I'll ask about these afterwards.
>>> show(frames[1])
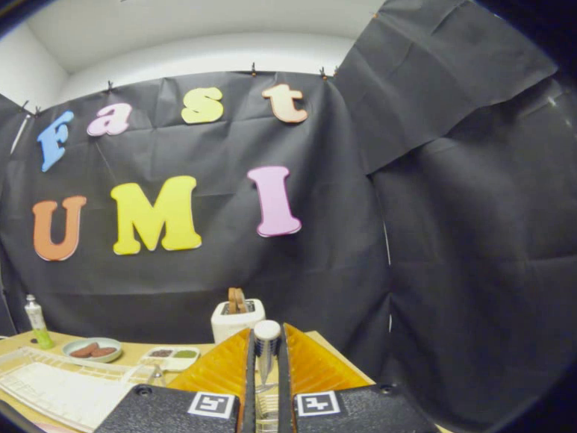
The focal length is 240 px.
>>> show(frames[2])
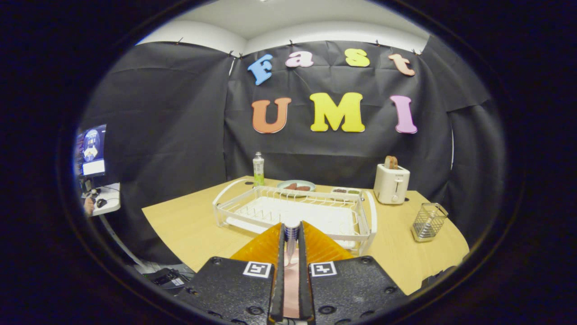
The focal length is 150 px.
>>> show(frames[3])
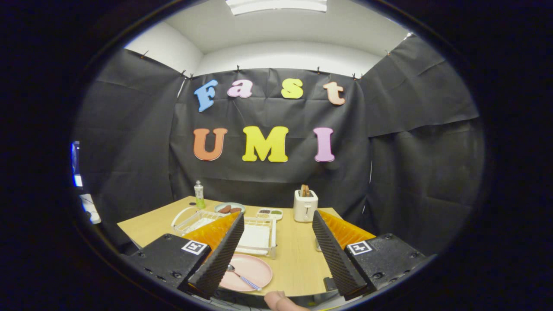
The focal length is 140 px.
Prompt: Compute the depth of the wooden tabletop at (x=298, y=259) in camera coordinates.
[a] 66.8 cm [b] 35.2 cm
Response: b

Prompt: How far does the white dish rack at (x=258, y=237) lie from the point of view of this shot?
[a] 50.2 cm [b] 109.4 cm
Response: a

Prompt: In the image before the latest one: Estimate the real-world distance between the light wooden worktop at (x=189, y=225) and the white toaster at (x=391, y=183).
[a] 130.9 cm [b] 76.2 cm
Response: b

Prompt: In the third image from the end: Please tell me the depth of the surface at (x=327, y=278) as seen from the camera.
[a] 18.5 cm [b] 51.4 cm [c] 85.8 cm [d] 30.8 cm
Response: c

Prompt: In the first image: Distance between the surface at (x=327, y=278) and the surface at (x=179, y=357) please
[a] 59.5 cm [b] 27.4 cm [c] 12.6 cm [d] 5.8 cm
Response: a

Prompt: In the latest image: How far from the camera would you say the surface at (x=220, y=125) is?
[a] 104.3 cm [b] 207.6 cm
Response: a

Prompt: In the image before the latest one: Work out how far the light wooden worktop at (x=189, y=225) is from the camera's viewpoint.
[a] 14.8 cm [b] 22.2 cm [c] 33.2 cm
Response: c

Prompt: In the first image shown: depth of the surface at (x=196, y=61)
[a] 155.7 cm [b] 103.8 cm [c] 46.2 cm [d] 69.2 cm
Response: b

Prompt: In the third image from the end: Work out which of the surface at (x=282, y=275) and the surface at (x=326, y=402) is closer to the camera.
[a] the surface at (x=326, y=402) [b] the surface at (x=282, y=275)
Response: a

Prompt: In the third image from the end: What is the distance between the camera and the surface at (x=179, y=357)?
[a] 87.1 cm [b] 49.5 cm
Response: b

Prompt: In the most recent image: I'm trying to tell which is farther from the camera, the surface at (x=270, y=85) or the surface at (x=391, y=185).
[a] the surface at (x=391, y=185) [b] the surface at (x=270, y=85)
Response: b

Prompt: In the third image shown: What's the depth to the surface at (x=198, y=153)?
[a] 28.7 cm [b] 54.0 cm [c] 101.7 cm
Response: c

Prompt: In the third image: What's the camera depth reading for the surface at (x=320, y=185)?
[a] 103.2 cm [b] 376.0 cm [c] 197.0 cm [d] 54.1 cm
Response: a

